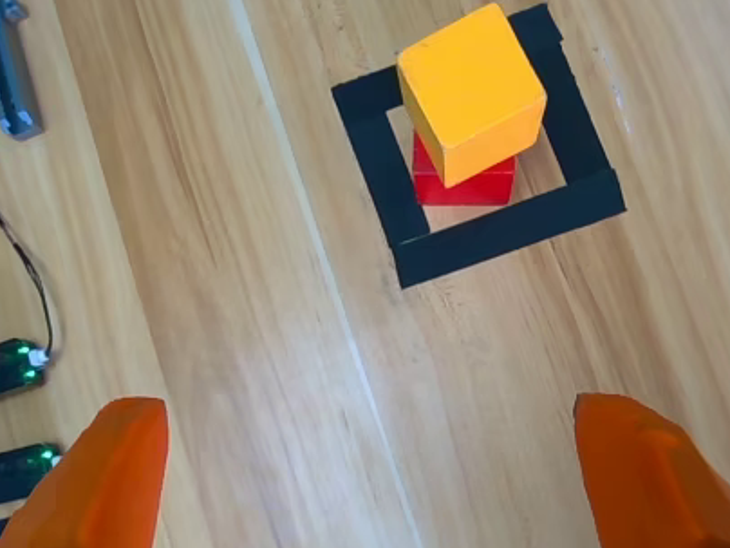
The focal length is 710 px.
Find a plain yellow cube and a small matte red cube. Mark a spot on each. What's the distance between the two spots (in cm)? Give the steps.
Plain yellow cube: pixel (472, 85), depth ≈ 23.8 cm
Small matte red cube: pixel (492, 188), depth ≈ 29.7 cm
Difference across the image ≈ 2.7 cm
Depth difference = 29.7 − 23.8 = 5.9 cm
Distance = √(difference across the image² + depth difference²) = √(2.7² + 5.9²) = 6.5 cm
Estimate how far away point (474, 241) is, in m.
0.314
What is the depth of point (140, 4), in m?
0.350
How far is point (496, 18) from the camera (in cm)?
23.8
